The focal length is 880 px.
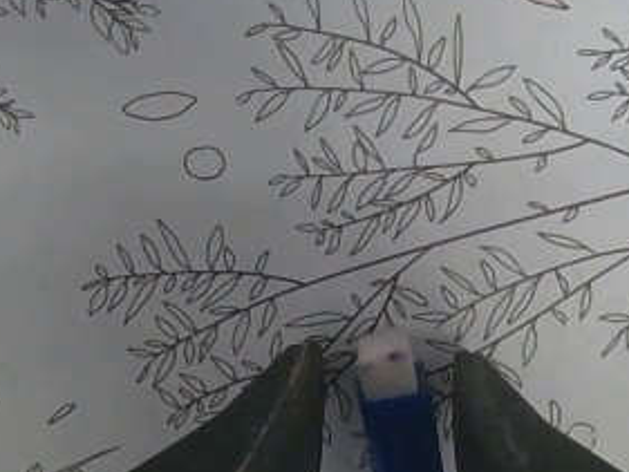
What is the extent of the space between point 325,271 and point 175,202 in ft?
0.088

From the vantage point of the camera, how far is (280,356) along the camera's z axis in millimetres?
138

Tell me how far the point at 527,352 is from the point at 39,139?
3.47 inches

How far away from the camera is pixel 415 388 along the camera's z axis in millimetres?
144

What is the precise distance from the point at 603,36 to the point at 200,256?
74 mm

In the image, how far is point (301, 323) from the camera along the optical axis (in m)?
0.150

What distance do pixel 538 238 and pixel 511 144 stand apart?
0.055ft

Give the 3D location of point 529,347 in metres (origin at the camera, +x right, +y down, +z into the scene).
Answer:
(0.038, 0.020, 0.151)

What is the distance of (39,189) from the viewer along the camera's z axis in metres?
0.145

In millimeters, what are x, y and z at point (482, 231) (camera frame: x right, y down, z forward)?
(28, -1, 146)

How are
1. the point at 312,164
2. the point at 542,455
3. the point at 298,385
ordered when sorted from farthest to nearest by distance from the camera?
the point at 312,164
the point at 298,385
the point at 542,455

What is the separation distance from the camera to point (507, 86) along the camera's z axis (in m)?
0.140

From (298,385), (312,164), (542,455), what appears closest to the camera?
(542,455)

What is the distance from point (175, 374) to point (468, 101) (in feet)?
0.221

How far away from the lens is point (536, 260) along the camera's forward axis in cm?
14.7

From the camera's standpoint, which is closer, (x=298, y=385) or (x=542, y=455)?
(x=542, y=455)

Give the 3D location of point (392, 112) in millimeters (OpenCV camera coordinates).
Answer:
(13, -20, 141)

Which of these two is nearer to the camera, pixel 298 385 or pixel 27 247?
pixel 298 385

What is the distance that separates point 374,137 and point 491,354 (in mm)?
43

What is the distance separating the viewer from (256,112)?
0.141 metres

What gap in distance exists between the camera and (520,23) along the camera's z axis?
0.137 m

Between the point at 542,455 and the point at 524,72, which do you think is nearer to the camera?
the point at 542,455

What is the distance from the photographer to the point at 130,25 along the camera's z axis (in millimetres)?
139
